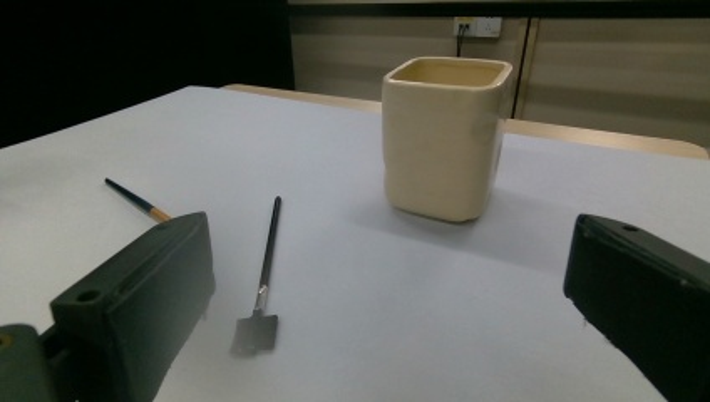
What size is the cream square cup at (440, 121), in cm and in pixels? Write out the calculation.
Physical span ~ 13.1 cm
Endpoints: (428, 214), (449, 57)
Span in pixels = sqrt((449 - 428)**2 + (214 - 57)**2) = 158 px
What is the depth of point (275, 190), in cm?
35.4
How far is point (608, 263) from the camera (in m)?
0.08
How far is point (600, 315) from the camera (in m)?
0.08
